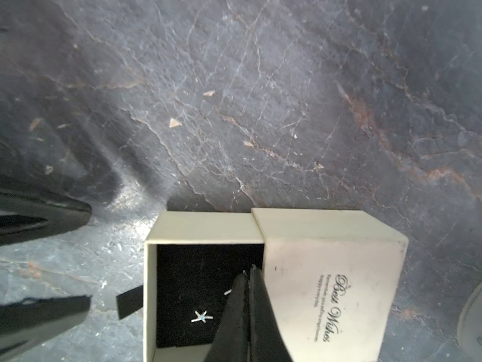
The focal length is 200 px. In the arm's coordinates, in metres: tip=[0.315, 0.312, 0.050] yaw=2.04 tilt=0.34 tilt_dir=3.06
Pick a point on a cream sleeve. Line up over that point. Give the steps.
Cream sleeve: pixel (330, 250)
Where the gripper would land: (236, 247)
Error right in the image ~ 0.041 m
Error up in the image ~ 0.016 m
Image right, in the arm's axes = (cos(yaw), sin(yaw)) = (cos(2.04), sin(2.04)) = (-0.452, 0.892)
Image up, in the arm's axes = (-sin(yaw), cos(yaw)) = (-0.892, -0.452)
Move = error right * image right + error up * image up = 0.041 * (-0.452, 0.892) + 0.016 * (-0.892, -0.452) = (-0.033, 0.029) m
Goal = tip + move = (0.315, 0.312) + (-0.033, 0.029) = (0.282, 0.341) m
Distance to move = sqrt((-0.033)**2 + 0.029**2) = 0.044 m
Lined up before moving (within 0.02 m)? 0.044 >= 0.02, so no
